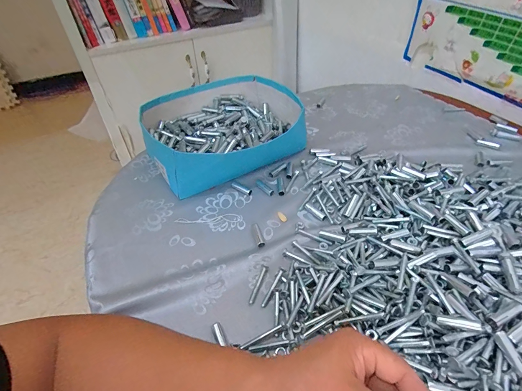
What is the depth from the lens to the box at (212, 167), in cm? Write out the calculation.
Opposite edges: (150, 157), (298, 97)
Actual size across the line of sight ≈ 31.8 cm
Size in pixels = √((298 - 150)² + (157 - 97)²) = 160 px
Focal length ≈ 290 px
Depth = focal length × actual size / size in pixels = 290 × 31.8 / 160 = 57.6 cm
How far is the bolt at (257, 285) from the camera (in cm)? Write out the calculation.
Opposite edges: (266, 265), (249, 305)
Actual size across the line of sight ≈ 5.6 cm
Size in pixels = √((266 - 249)² + (305 - 265)²) = 43 px
Depth = focal length × actual size / size in pixels = 290 × 5.6 / 43 = 37.8 cm
